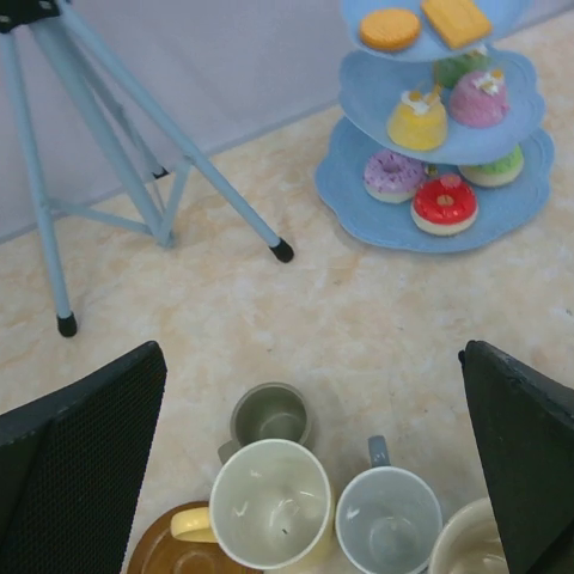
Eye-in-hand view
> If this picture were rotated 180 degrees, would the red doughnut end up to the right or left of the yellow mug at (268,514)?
left
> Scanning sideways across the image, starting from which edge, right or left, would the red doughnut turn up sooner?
right
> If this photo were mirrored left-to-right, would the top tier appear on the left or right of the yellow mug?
left
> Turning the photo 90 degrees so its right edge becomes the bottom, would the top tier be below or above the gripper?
below
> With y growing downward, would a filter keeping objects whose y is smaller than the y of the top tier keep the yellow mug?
no
